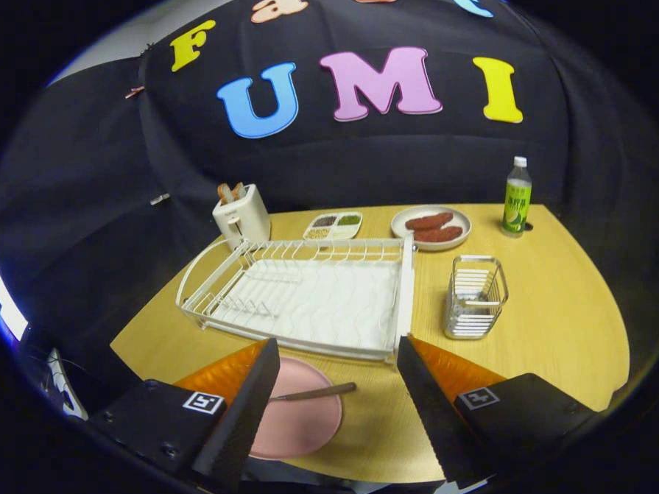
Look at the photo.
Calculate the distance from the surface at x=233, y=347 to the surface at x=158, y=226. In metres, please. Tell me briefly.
About 0.905 metres apart.
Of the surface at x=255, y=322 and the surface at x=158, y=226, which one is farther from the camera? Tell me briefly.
The surface at x=158, y=226, it's more distant.
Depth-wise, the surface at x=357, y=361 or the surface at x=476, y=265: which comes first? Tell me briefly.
The surface at x=357, y=361 is the nearer one.
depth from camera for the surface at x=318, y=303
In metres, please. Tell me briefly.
The camera is 0.419 metres from the surface at x=318, y=303.
